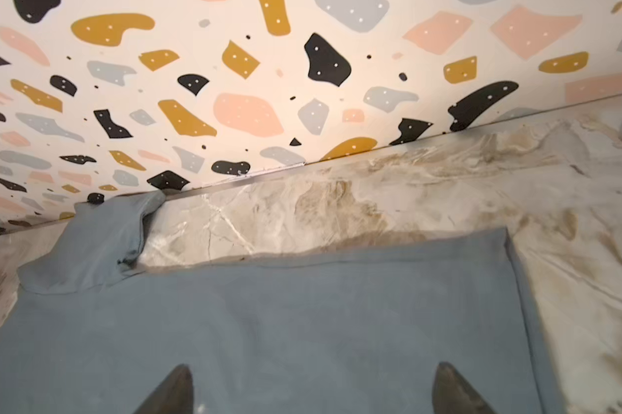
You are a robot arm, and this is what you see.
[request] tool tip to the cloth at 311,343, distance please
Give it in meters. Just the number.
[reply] 0.149
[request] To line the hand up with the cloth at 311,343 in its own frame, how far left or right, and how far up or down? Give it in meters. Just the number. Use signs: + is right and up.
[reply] [0.001, -0.108]
